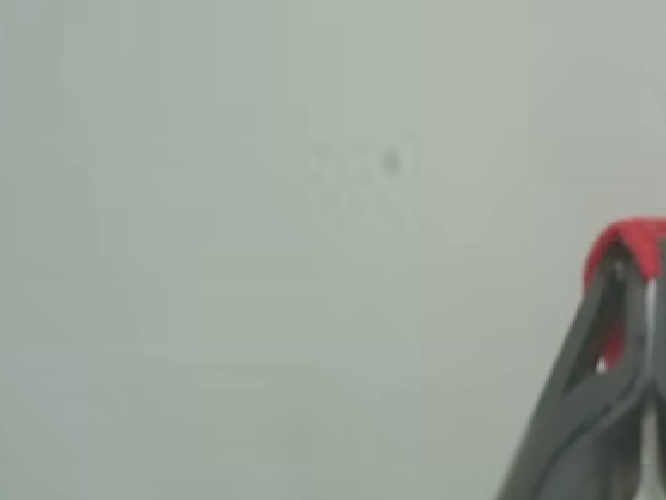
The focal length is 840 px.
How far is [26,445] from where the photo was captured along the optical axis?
444mm

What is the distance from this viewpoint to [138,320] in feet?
1.42

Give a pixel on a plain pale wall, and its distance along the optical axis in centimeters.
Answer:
(55, 14), 39.8 centimeters

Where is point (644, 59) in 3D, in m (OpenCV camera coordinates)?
(0.158, -0.102, 0.419)

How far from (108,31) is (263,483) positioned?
0.739 ft

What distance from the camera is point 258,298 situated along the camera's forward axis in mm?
435

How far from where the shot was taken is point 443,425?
462mm

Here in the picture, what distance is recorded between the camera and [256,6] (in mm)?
401

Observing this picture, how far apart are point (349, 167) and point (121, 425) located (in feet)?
0.52

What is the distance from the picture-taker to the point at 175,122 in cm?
41.2

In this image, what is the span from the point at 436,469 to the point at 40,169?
0.24 m

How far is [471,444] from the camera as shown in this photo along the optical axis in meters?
0.47

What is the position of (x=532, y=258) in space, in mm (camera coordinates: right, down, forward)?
(103, 5, 442)

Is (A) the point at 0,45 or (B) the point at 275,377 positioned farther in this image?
(B) the point at 275,377

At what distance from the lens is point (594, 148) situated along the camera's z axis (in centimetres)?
42.9

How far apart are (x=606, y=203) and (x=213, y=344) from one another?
208 mm
